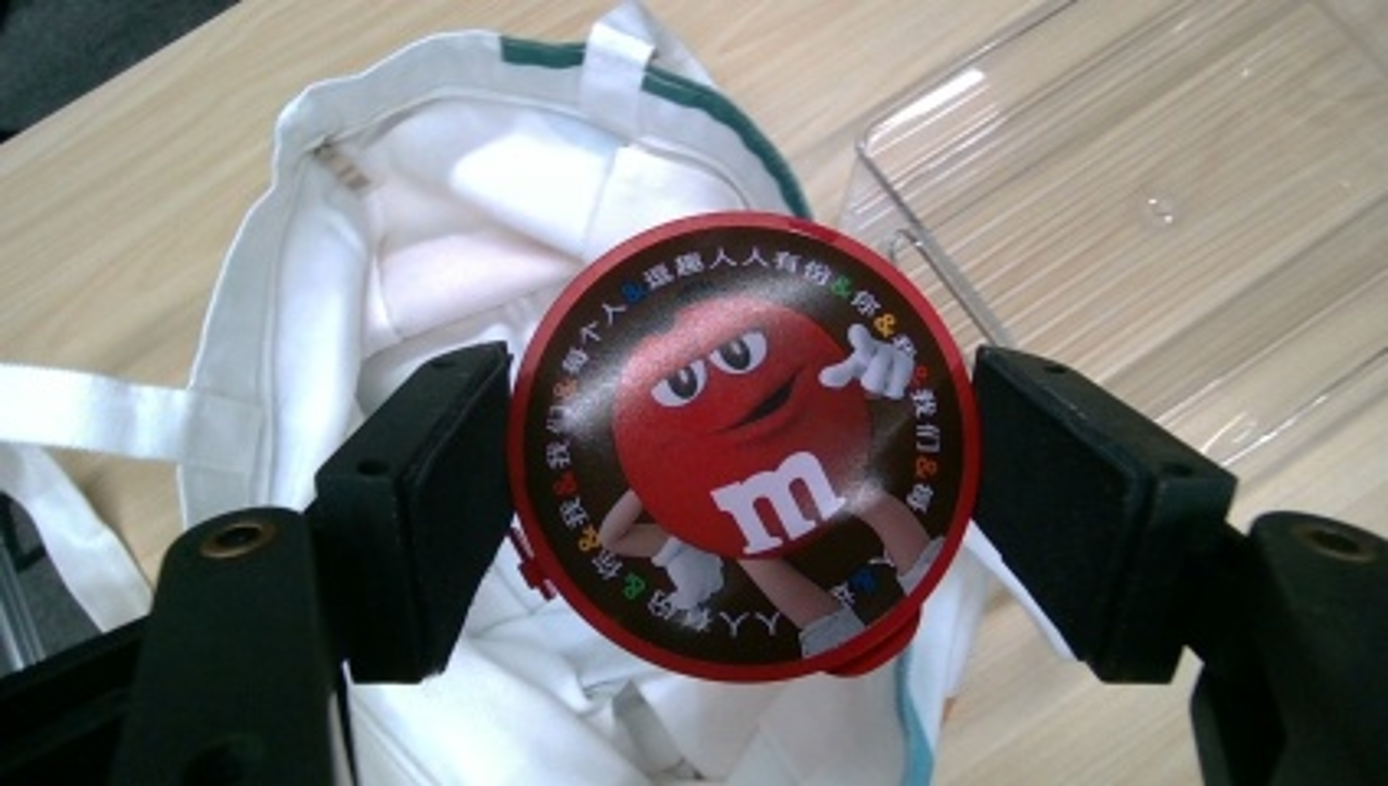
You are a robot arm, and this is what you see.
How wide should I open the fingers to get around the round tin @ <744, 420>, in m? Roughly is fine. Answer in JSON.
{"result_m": 0.06}
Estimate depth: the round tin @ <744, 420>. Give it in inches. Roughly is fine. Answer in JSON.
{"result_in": 4}
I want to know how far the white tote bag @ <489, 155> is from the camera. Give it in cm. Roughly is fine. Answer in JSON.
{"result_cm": 29}
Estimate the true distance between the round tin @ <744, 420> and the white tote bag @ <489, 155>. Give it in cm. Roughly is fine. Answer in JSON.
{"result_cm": 24}
